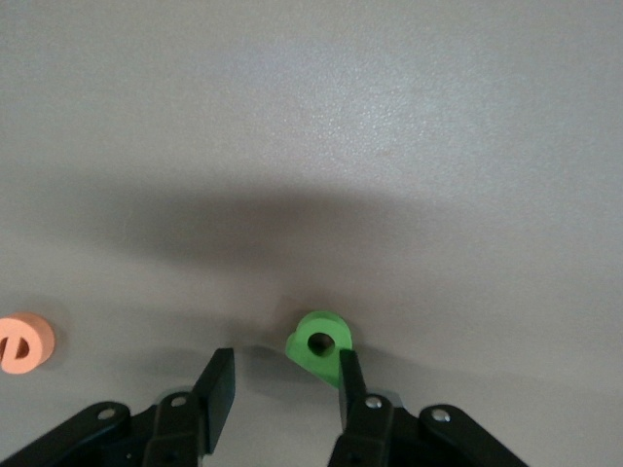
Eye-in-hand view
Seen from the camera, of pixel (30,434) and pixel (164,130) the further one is pixel (30,434).
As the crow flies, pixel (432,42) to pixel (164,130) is 11.0 cm.
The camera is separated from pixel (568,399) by 16.4 cm.
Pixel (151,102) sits 14.9 cm from the camera.
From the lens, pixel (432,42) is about 14.2 cm away.
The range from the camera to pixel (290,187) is 15.3 cm.
